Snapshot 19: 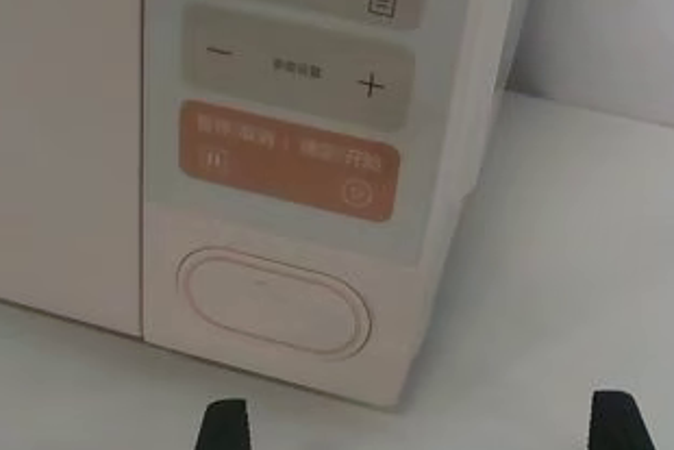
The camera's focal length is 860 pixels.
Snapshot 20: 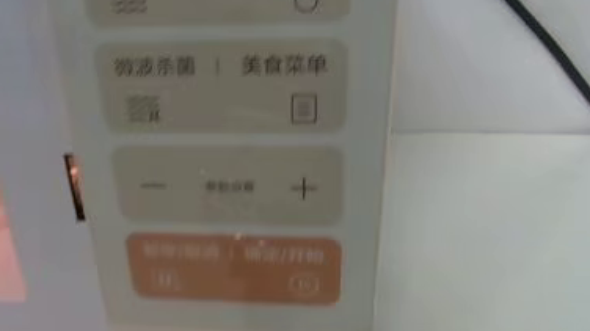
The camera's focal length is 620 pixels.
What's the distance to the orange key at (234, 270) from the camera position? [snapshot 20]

Approximately 6.7 inches

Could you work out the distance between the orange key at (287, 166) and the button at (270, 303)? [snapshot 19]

Approximately 1.8 inches

